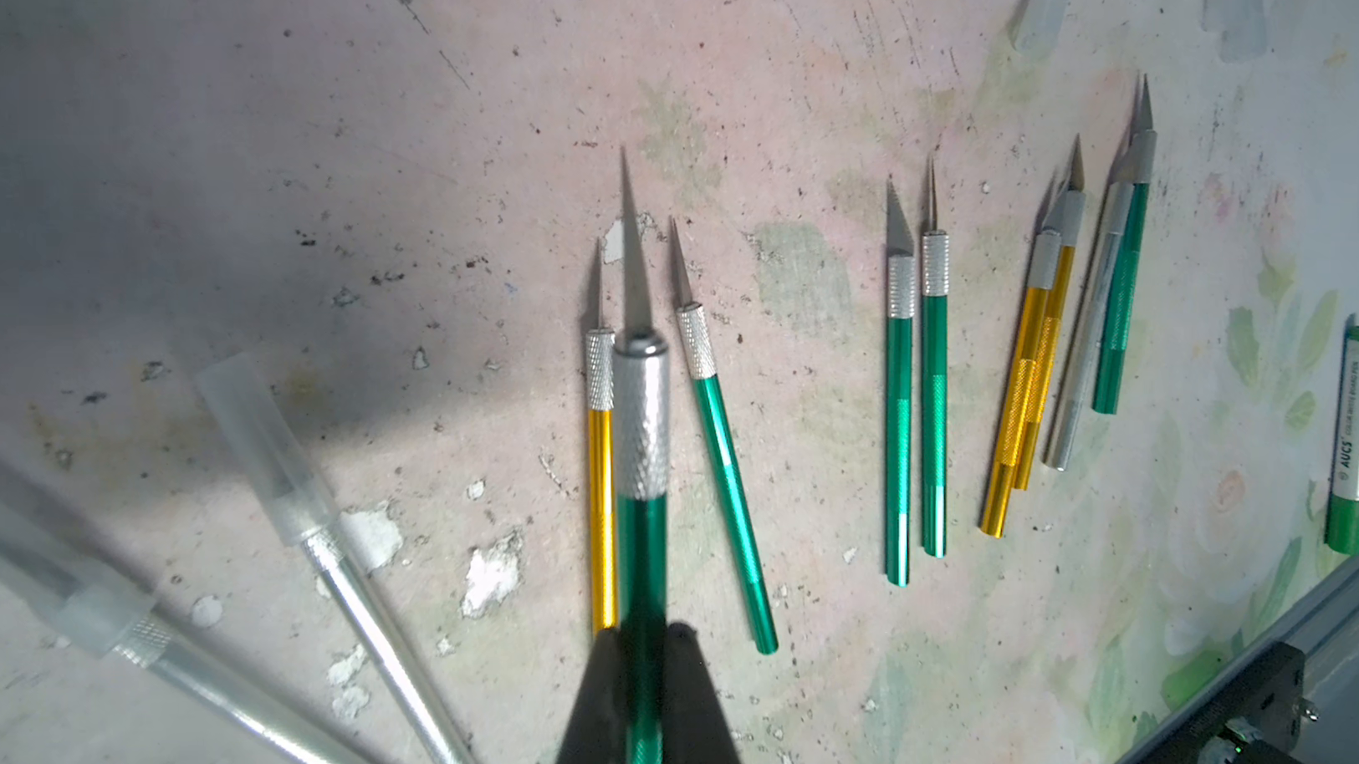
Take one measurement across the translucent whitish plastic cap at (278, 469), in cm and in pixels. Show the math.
Physical size ≈ 3.9 cm
Edges: (219, 363), (313, 532)
Size in the image = √((313 - 219)² + (532 - 363)²) = 193 px
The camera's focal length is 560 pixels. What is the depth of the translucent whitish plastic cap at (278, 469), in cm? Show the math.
Distance = focal length · physical size / size in the image = 560 · 3.9 / 193 = 11.3 cm
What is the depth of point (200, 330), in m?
0.119
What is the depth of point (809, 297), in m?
0.180
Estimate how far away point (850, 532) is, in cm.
20.0
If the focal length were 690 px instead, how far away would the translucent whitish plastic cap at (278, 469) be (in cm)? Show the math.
Distance = focal length · physical size / size in the image = 690 · 3.9 / 193 = 13.9 cm
